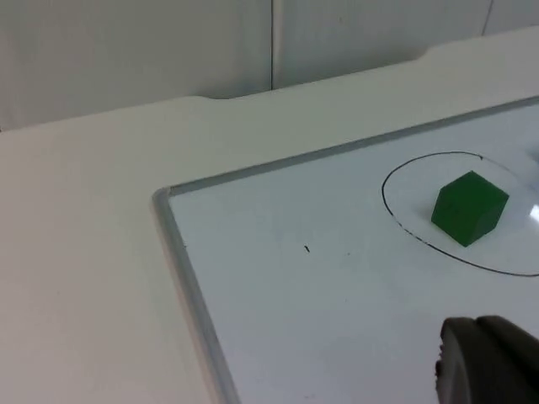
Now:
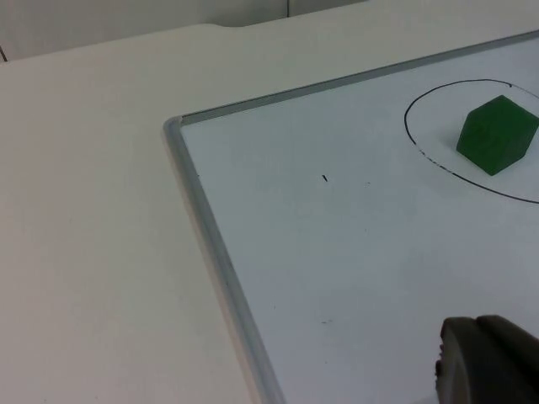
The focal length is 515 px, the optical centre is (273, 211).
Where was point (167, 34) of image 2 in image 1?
[157, 107]
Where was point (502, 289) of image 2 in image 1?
hidden
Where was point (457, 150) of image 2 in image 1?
[432, 221]
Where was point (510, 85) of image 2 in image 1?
[481, 157]
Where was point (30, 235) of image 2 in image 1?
[19, 308]
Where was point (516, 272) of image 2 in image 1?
hidden
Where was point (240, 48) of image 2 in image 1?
[226, 120]
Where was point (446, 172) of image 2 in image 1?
[422, 243]
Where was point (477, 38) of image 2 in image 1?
[449, 112]
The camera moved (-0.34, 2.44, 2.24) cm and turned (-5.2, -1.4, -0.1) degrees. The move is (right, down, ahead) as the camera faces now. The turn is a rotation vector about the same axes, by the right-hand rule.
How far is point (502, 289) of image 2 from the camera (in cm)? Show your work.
In image 1: hidden, so can't triangulate
Depth by eye ~ 44.0 cm
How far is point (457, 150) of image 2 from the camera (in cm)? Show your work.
In image 1: (432, 221)
Lens distortion: small
Corrected for the turn = (432, 221) rotated by (5.2, 1.4, 0.1) degrees = (446, 174)
Parallax in y = 174 - 150 = 24 px
Pixels from centre = 174 - 211 = -37 px
Depth = (focal length * move down - pixels from centre * move ahead) / parallax = (515 * 2.44 - (-37) * 2.24) / 24 = (1256.6 - (-82.88)) / 24 = 1339.48 / 24 = 55.8 cm
